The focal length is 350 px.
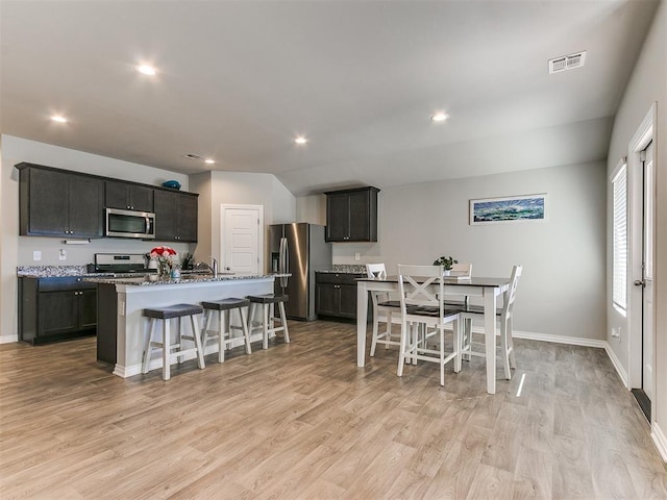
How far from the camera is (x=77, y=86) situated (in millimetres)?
3209

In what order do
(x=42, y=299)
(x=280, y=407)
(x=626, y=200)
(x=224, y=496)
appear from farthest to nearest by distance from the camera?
(x=42, y=299), (x=626, y=200), (x=280, y=407), (x=224, y=496)

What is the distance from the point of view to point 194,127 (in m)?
4.25

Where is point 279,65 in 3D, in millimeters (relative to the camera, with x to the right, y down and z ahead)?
(-430, -1481, 2842)

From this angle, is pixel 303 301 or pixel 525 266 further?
pixel 303 301

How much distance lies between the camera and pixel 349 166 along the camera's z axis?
5859mm

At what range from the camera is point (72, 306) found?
462 cm

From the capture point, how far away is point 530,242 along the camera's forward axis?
4.94 meters

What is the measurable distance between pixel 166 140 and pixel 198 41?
2499mm

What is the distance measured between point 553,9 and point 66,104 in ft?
14.0

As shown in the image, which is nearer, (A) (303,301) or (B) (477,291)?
(B) (477,291)

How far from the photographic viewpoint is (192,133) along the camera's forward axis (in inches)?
176

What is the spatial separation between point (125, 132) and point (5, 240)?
2.04 metres

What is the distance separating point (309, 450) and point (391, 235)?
4.49 meters

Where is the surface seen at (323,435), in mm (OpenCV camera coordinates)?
(-62, 1161, 2215)

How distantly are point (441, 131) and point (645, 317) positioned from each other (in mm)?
2754

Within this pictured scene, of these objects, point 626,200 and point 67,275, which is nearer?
point 626,200

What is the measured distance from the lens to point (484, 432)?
7.39 ft

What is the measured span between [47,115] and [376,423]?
4522 mm

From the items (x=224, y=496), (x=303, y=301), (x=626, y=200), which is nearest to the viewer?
(x=224, y=496)

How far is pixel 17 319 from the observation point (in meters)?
4.56

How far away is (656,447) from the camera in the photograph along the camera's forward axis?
207 centimetres

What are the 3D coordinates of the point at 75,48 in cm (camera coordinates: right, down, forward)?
(-190, -148, 261)
